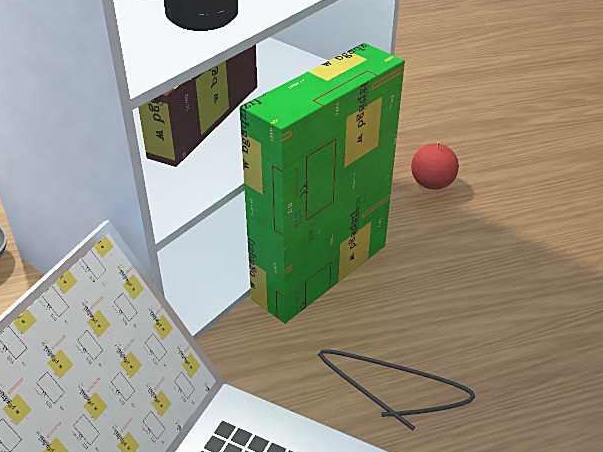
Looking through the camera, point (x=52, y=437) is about 619mm away.
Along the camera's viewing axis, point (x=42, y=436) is 613mm out.
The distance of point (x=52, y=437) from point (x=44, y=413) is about 22mm.
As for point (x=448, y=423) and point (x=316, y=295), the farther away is point (x=316, y=295).
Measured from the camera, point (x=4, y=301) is 880mm away.
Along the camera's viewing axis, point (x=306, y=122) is 700mm out.
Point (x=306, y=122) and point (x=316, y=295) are 255mm apart.
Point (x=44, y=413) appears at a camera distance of 617mm.
